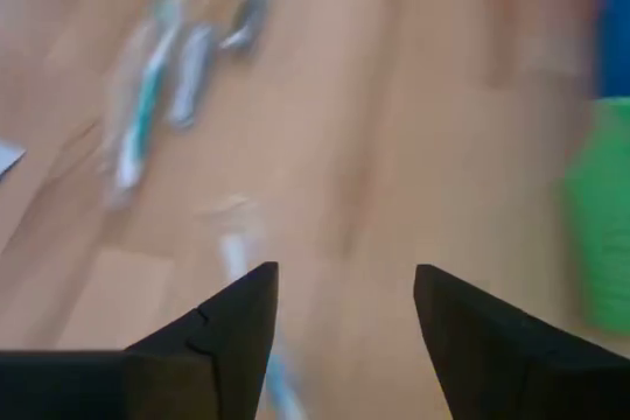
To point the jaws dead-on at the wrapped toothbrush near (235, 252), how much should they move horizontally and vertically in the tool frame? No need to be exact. 56 mm left and 36 mm down
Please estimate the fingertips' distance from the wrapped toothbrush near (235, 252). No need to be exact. 110 mm
